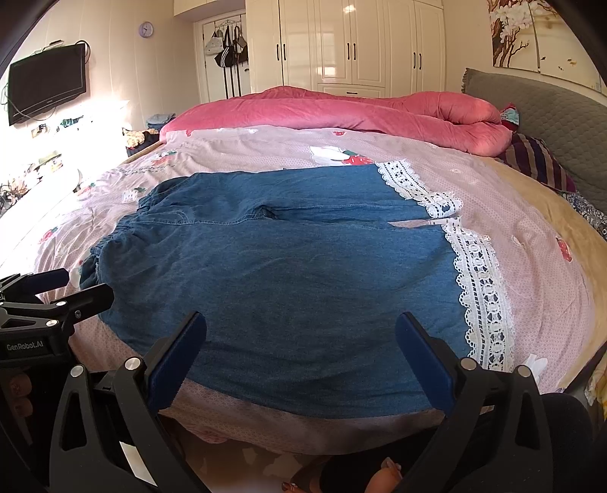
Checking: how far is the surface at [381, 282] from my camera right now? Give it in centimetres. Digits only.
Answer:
20.2
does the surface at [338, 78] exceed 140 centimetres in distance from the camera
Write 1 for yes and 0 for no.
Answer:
1
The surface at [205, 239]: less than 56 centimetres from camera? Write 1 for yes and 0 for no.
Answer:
1
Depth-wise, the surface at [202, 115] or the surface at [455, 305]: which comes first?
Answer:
surface at [455, 305]
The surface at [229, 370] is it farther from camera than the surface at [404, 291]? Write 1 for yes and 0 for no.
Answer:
0
